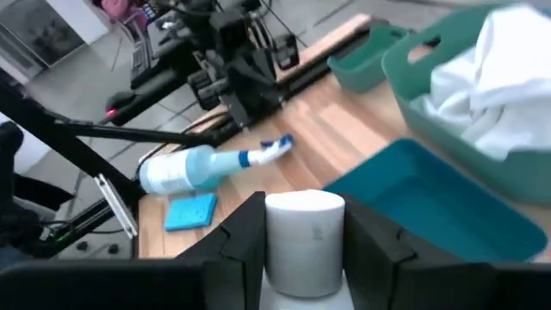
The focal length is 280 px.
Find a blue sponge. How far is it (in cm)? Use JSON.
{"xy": [190, 213], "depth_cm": 53.0}
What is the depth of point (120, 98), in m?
0.951
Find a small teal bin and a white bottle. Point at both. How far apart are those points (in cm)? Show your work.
Small teal bin: at (383, 38), depth ≈ 61.0 cm
White bottle: at (305, 212), depth ≈ 7.7 cm
Offset across the image ≈ 35.5 cm
Depth offset = 61.0 − 7.7 = 53.3 cm
Distance = √(offset across the image² + depth offset²) = √(35.5² + 53.3²) = 64.0 cm
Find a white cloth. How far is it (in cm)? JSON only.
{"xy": [488, 99], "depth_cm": 33.2}
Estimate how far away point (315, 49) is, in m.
0.767
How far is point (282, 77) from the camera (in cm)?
72.0
